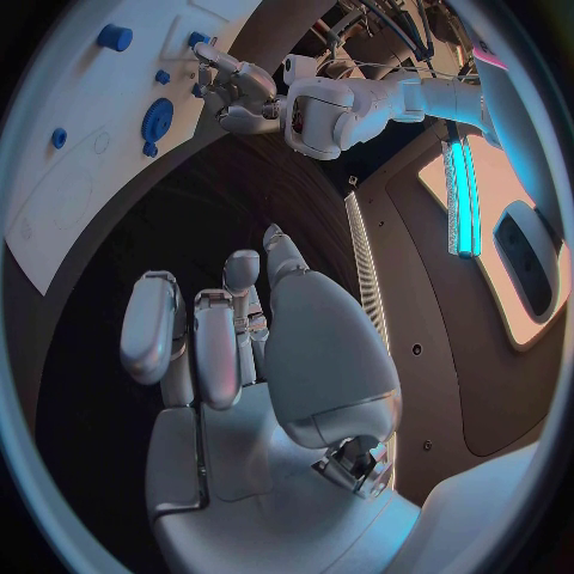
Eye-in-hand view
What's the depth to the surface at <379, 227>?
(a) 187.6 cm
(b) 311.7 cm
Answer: (a) 187.6 cm
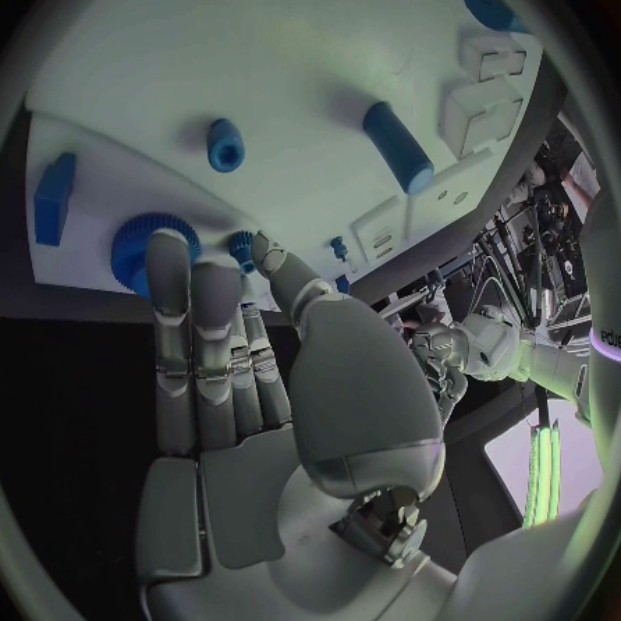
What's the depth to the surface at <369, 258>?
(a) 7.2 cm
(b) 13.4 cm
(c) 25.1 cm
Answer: (c) 25.1 cm
